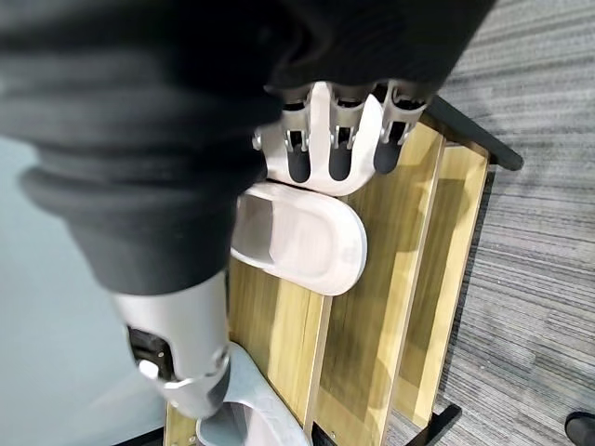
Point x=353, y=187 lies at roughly 22.2 cm from the camera.
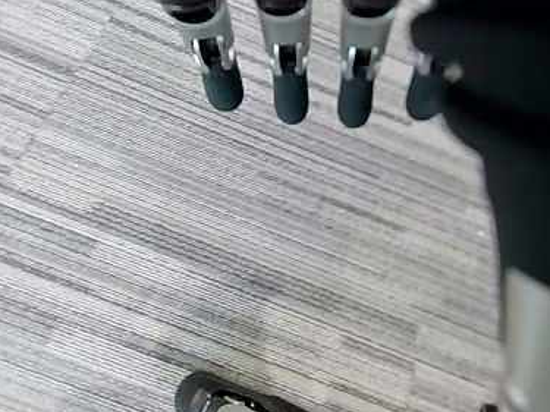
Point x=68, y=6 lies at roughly 58.6 cm from the camera.
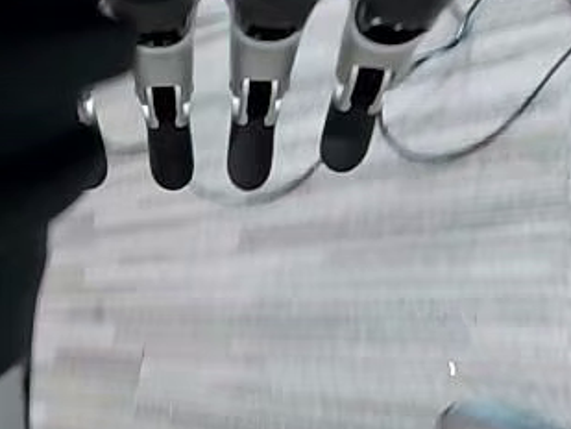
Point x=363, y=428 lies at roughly 62.8 cm from the camera.
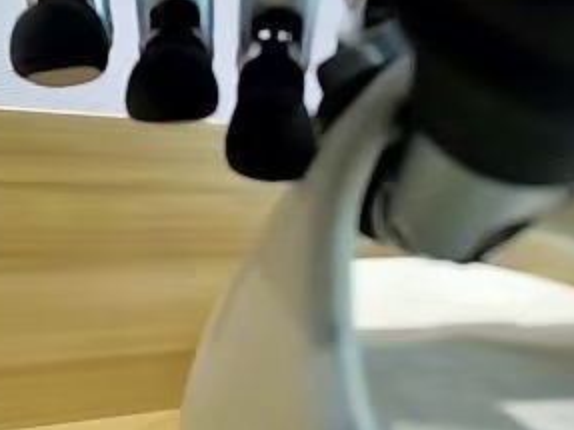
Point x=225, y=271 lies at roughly 12.1 cm from the camera.
